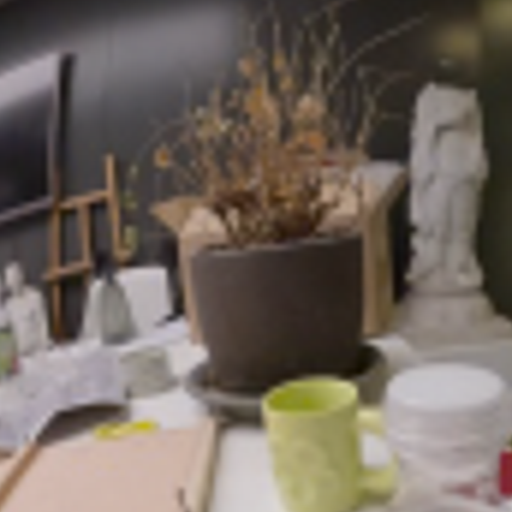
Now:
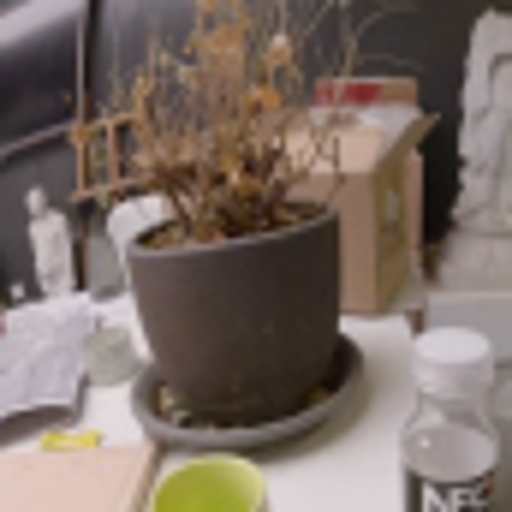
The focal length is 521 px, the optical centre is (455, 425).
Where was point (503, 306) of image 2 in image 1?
[462, 359]
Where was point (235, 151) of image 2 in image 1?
[283, 181]
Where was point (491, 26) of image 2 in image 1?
[432, 98]
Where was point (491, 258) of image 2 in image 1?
[446, 316]
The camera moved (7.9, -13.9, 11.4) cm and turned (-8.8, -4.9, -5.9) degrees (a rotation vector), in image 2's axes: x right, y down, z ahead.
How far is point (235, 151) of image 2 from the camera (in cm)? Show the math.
Match in image 1: (283, 181)
Lens distortion: too large to triangulate
Estimated depth: about 38.6 cm
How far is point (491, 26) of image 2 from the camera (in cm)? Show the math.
Match in image 1: (432, 98)
Lens distortion: too large to triangulate
Estimated depth: about 165.2 cm
